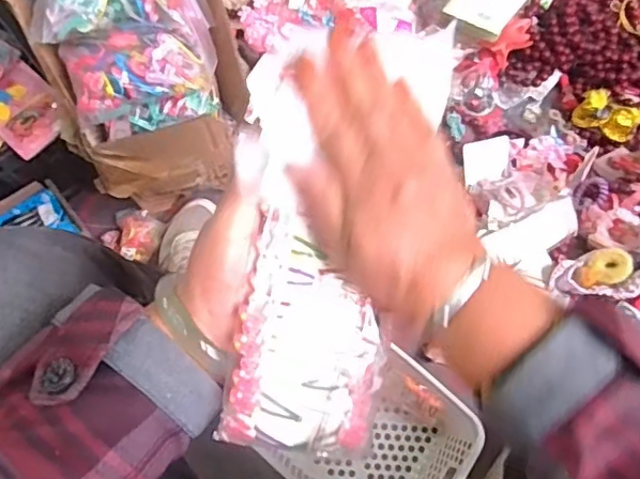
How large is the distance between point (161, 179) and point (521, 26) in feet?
1.93

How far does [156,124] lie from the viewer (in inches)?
24.73

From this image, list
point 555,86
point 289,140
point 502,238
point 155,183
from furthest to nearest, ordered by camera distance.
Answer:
point 555,86
point 502,238
point 155,183
point 289,140

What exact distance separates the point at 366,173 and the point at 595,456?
16.8cm

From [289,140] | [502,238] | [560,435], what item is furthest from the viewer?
[502,238]

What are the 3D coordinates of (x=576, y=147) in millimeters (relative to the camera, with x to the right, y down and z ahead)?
(377, -136, 877)

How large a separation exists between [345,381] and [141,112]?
409 millimetres

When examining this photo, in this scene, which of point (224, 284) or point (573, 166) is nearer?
point (224, 284)

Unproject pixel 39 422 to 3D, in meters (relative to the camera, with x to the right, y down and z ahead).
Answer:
(-0.139, 0.091, 0.296)

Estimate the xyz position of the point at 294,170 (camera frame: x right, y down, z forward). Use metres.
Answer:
(-0.013, -0.036, 0.311)

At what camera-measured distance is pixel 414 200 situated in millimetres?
308

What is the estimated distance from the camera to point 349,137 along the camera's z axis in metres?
0.31

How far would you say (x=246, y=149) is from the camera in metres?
0.31

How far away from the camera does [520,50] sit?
89.4 cm

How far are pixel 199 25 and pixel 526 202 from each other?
0.47 metres

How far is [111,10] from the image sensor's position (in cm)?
57.2

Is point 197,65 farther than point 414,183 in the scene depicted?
Yes

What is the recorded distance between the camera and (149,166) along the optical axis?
660 millimetres

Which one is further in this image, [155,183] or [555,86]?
[555,86]

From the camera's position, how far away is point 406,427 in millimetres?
800

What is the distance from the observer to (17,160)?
69.2 centimetres

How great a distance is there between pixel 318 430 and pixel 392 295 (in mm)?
92

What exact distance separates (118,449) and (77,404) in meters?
0.03
